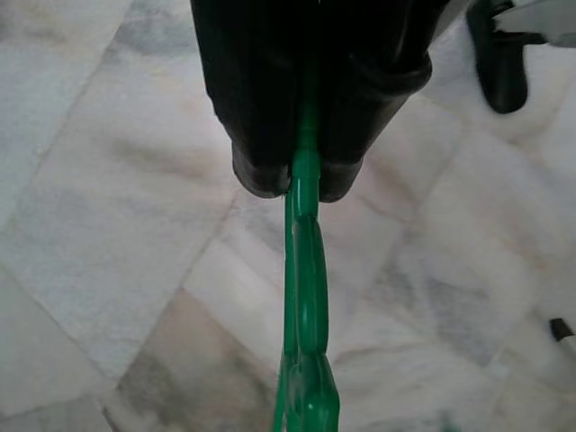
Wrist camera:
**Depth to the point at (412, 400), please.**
24.6 in

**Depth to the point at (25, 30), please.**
23.0 in

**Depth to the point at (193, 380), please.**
24.6 in

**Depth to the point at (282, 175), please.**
3.0 in

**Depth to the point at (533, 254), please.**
23.7 in

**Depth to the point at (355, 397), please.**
24.6 in

